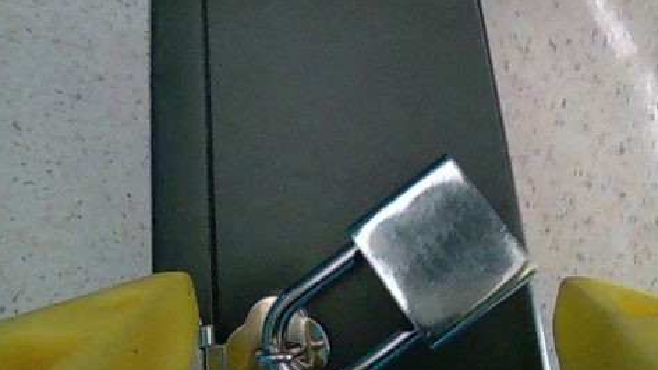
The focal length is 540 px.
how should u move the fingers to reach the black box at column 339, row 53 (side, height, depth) Left by 9 mm, up by 23 mm, forward by 59 mm.
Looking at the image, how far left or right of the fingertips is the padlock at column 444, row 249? Right by 14 mm.
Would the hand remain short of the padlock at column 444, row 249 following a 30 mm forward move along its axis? No.
